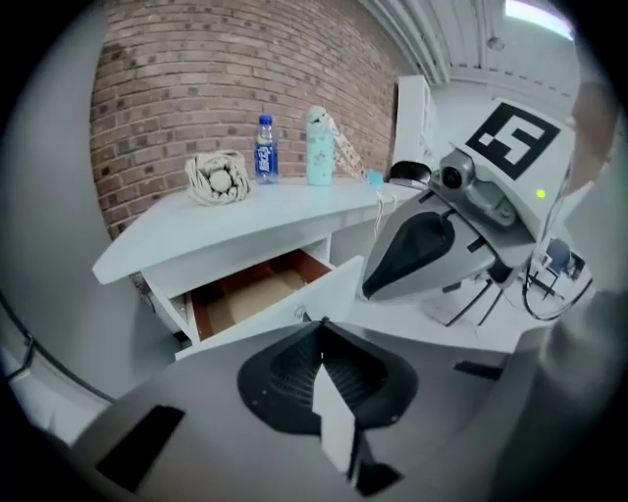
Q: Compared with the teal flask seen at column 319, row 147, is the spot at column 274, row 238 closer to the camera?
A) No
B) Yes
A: B
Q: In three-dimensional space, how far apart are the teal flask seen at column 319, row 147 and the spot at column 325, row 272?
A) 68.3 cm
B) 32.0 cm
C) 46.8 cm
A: B
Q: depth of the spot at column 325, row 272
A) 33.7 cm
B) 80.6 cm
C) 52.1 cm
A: A
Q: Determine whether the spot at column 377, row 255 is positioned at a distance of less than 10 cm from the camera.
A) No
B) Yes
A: A
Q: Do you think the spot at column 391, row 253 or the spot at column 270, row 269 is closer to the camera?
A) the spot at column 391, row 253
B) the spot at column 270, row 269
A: A
